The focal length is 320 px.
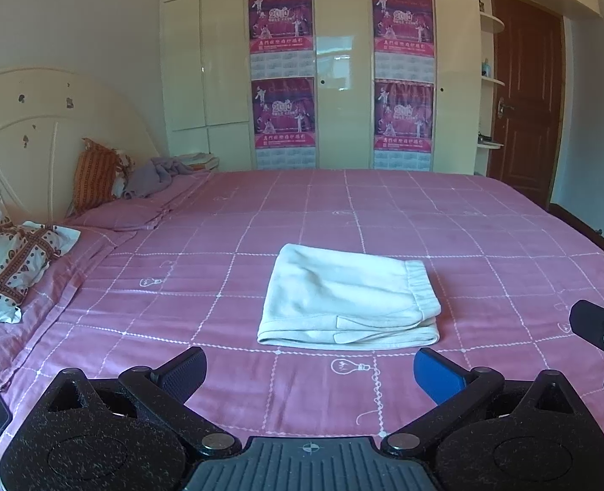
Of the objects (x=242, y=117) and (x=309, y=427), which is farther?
(x=242, y=117)

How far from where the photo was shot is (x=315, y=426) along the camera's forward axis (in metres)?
0.355

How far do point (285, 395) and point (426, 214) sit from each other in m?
0.755

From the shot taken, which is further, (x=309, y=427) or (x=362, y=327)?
(x=362, y=327)

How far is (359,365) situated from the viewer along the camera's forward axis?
439 mm

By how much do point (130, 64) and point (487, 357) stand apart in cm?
200.6

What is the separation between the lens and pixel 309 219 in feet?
3.024

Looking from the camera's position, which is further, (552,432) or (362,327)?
(362,327)

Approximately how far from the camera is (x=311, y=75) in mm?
1772

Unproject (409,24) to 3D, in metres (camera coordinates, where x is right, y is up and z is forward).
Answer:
(0.655, 1.417, 1.554)

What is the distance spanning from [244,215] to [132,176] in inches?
27.71

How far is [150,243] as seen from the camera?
84.4cm

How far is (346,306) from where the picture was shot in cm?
52.3

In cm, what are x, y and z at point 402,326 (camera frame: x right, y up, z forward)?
(16.3, -12.9, 48.0)

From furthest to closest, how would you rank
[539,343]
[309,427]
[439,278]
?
[439,278] > [539,343] > [309,427]

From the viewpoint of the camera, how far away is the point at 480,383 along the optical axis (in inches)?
3.20

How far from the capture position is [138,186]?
48.74 inches

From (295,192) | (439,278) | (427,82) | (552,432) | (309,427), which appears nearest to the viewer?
(552,432)

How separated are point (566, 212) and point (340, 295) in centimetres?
302.7

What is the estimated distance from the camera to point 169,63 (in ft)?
5.659

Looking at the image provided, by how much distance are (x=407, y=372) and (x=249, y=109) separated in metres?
1.878

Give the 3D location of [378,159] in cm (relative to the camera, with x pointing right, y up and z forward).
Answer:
(50.2, 57.7, 199.8)

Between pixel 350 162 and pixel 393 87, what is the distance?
58.7 centimetres
